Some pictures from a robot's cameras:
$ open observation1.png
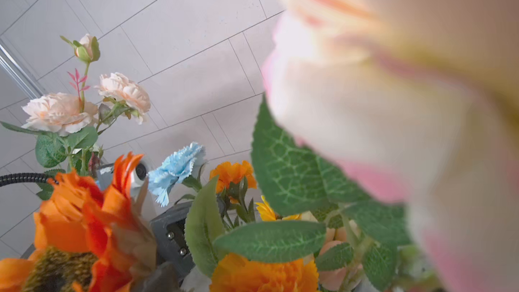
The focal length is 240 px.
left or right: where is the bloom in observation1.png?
left
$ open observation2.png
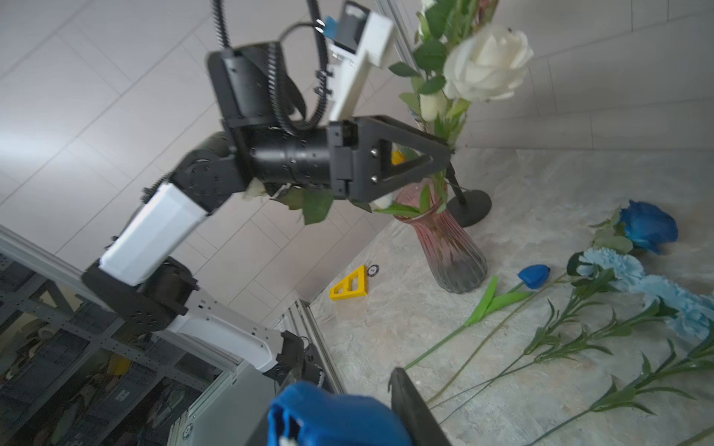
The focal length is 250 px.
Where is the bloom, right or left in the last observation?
right
